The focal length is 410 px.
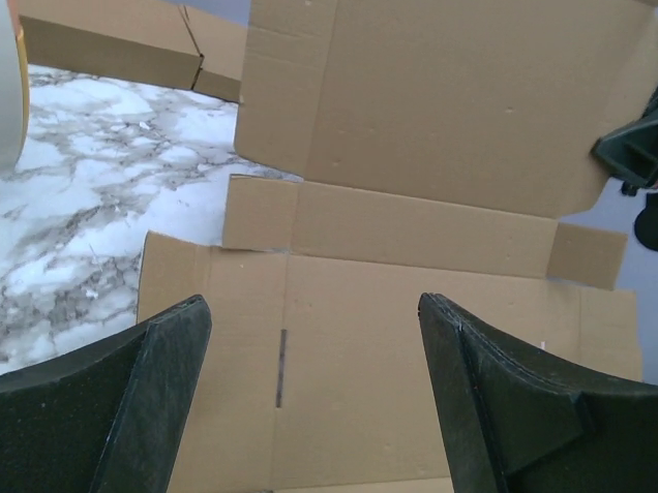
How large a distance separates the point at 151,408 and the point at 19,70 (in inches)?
7.31

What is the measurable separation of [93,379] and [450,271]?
0.33 metres

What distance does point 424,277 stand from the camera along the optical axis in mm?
358

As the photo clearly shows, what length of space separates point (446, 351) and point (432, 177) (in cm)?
24.3

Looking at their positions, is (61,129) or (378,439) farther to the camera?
(61,129)

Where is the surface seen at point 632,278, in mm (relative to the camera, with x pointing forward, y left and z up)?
(679, -519, -55)

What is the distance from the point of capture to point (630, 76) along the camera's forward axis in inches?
13.45

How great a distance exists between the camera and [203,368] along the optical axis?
0.933ft

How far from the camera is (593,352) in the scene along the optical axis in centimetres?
40.8

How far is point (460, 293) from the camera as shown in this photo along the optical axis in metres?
0.37

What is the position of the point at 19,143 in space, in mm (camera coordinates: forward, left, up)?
(228, 174, 58)

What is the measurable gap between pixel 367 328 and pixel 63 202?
27.6 centimetres

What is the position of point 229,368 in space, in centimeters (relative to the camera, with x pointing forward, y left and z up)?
(29.4, 7.3, -8.9)

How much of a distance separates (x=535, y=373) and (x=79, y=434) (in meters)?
0.08

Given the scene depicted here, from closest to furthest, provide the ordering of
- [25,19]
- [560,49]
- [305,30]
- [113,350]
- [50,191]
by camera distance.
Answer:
[113,350] < [305,30] < [560,49] < [50,191] < [25,19]

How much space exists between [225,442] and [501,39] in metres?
0.36

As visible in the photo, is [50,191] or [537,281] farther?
[537,281]

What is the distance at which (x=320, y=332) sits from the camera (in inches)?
12.79

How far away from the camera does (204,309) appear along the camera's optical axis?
14.3 centimetres

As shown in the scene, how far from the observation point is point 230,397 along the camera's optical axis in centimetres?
29.1

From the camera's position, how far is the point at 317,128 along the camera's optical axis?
0.29 meters

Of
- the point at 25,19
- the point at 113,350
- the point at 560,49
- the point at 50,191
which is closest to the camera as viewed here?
the point at 113,350

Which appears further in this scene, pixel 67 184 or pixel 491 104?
pixel 67 184
